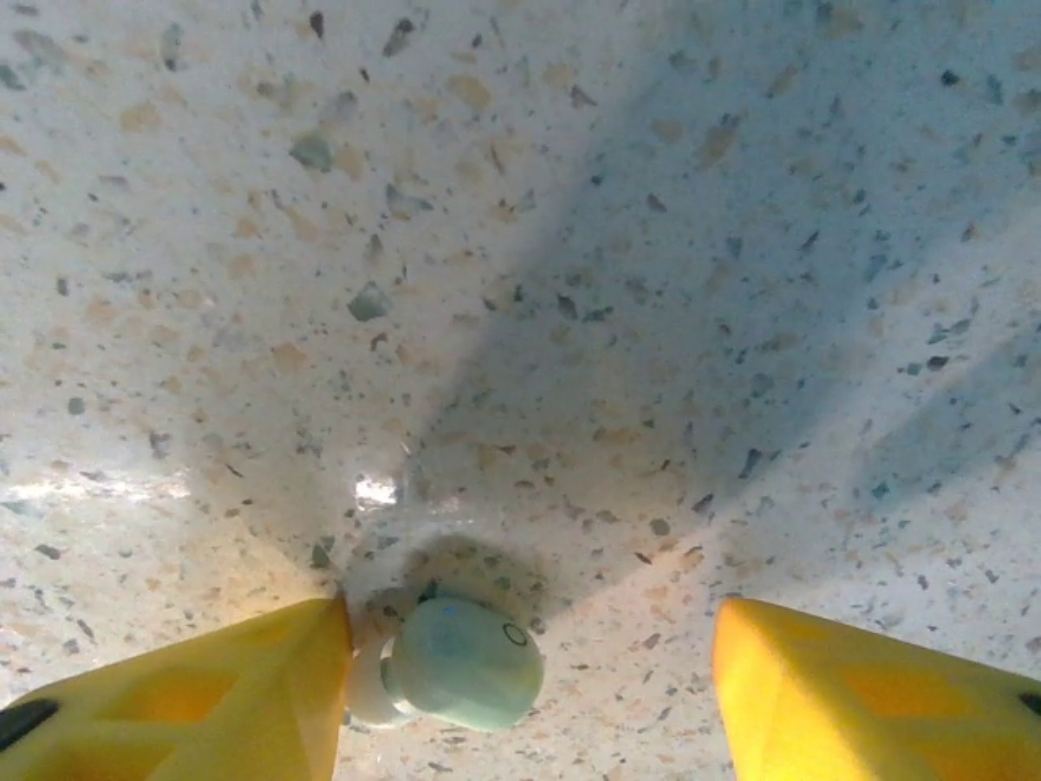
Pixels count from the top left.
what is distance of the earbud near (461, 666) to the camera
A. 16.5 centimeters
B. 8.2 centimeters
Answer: B
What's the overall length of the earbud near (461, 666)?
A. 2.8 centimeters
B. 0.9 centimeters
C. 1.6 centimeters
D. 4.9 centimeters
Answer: A
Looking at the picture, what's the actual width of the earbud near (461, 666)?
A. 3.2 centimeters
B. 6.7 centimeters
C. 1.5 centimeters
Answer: C
